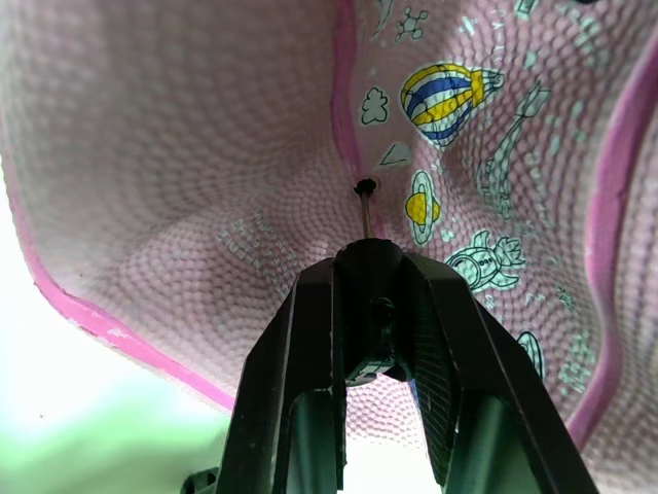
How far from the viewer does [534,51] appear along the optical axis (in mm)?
70

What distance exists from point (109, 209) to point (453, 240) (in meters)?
0.079

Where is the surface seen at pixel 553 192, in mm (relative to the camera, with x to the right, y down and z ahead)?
(41, -9, 73)

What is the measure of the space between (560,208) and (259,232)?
0.069m

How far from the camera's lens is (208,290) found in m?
0.097

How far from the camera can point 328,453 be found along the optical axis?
0.064 metres

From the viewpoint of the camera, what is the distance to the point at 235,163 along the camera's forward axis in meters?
0.078

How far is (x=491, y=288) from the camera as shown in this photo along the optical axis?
96mm

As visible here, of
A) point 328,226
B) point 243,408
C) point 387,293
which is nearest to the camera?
point 243,408

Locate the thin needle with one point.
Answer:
[367, 211]

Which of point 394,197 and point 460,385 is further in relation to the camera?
point 394,197

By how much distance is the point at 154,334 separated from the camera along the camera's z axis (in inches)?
3.61

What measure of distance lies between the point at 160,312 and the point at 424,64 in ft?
0.270

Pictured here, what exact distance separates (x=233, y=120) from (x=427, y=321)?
0.164 feet

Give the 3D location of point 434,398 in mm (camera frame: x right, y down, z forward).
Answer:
(18, 27, 70)

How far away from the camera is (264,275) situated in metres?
0.106

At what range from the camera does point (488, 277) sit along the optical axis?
9.6cm

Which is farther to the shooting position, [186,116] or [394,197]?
[394,197]
